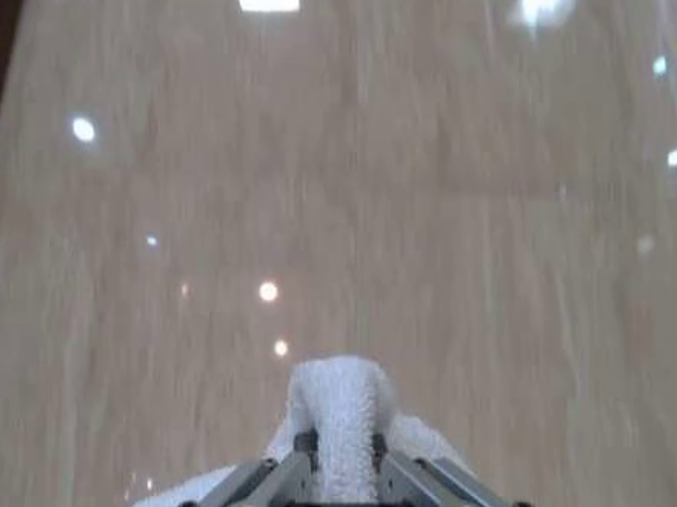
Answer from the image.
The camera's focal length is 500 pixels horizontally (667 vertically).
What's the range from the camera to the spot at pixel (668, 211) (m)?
0.341 metres.
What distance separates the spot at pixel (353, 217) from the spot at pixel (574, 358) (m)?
It comes to 0.152 metres.
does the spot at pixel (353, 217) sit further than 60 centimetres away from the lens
no
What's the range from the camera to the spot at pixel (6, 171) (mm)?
Around 327 millimetres.
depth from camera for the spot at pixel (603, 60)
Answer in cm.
37.5 centimetres, roughly.
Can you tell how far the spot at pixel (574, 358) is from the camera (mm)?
I'd estimate 309 millimetres.
